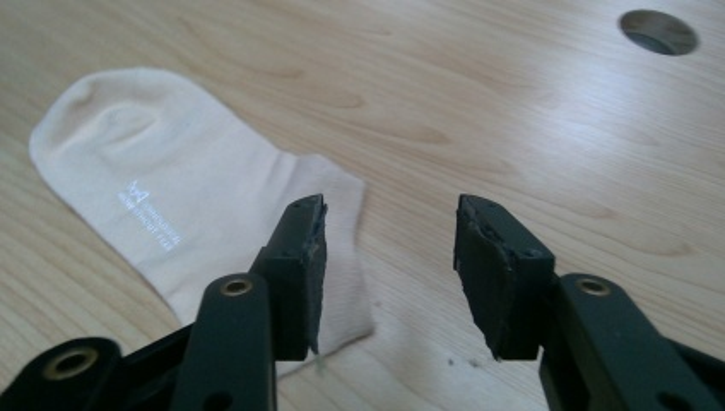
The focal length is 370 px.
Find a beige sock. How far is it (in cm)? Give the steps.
Pixel: (180, 184)
Opposite edges: (164, 297), (256, 134)
Size in pixels = sqrt((256 - 164)^2 + (297 - 134)^2) = 187 px
Real size ≈ 8.7 cm
Depth = focal length * real size / size in pixels = 370 * 8.7 / 187 = 17.2 cm
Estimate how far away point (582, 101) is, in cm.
20.8
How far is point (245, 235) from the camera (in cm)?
16.0
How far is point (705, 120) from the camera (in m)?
0.203
